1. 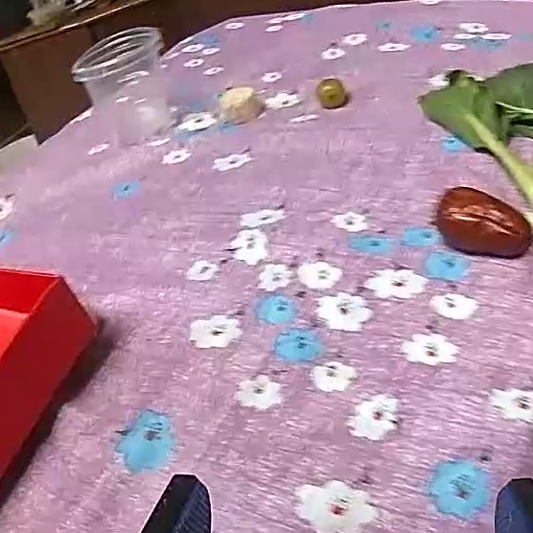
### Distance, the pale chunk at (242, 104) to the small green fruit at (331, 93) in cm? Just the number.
7.0

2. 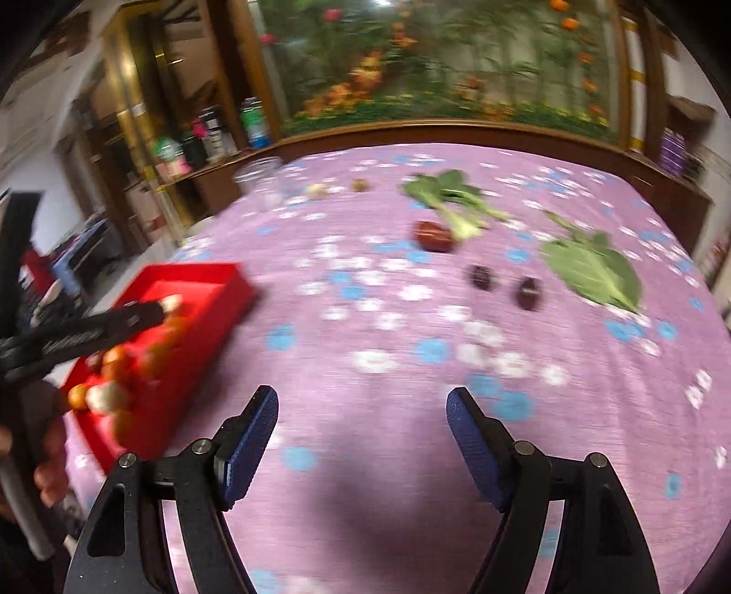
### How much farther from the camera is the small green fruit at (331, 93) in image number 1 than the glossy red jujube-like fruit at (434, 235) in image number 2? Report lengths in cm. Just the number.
15.6

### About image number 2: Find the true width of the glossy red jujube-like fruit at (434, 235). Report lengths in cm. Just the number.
4.3

